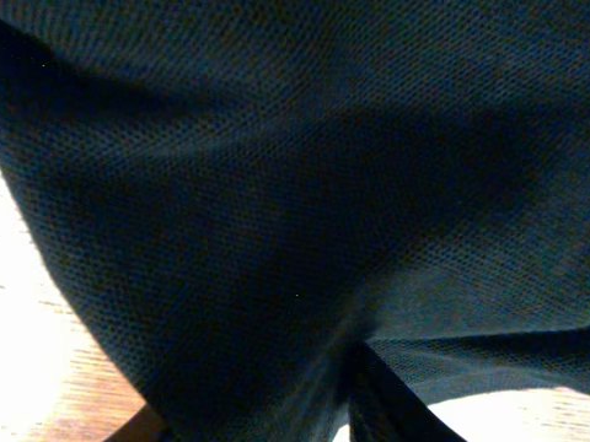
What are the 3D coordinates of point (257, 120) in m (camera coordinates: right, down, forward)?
(-0.006, -0.016, 0.065)

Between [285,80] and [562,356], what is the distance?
0.096 m

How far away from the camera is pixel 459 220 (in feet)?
0.246

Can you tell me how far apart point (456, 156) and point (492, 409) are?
0.284ft

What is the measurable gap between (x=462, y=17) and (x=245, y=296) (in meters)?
0.057

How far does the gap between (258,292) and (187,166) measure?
0.025m

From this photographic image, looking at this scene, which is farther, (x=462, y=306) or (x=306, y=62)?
(x=462, y=306)

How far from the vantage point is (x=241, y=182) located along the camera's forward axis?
0.222ft

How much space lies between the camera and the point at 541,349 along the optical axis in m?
0.099

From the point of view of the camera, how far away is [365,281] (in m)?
0.077

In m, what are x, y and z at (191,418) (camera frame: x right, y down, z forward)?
(-0.018, 0.033, 0.067)

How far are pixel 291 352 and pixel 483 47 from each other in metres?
0.061

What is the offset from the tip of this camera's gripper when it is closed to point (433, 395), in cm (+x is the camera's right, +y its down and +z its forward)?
(4.1, 1.4, 1.4)

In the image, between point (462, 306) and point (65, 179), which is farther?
point (462, 306)

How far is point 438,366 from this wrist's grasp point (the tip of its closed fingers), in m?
0.039

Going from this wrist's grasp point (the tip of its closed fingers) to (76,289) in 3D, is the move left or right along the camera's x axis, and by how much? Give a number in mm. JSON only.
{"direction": "left", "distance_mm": 29}

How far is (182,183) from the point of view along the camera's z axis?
0.065 metres

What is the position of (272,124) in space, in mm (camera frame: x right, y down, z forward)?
(-4, -16, 66)

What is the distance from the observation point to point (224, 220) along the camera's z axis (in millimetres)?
67

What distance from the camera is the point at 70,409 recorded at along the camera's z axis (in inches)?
4.02

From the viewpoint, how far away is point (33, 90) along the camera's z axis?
5.6 cm

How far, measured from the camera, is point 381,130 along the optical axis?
0.071m

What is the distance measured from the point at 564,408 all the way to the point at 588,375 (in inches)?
1.05
